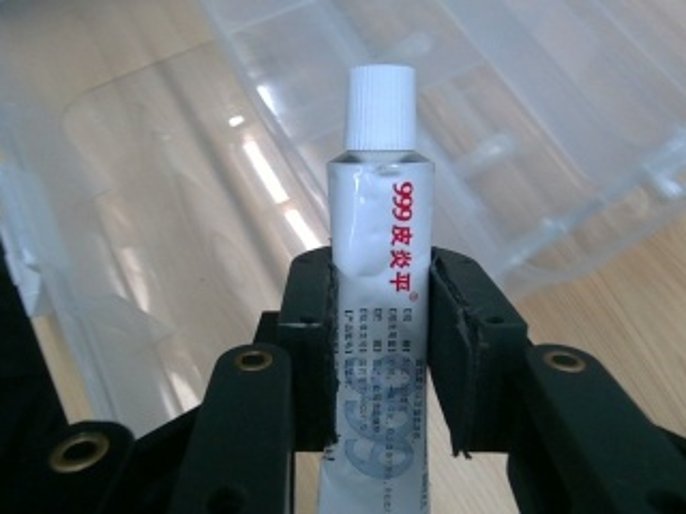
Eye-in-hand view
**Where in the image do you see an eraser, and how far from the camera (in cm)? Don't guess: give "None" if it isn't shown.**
None

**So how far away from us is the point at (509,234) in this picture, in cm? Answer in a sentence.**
It's about 33.4 centimeters away.

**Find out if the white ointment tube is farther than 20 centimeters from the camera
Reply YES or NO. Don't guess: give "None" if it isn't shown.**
NO

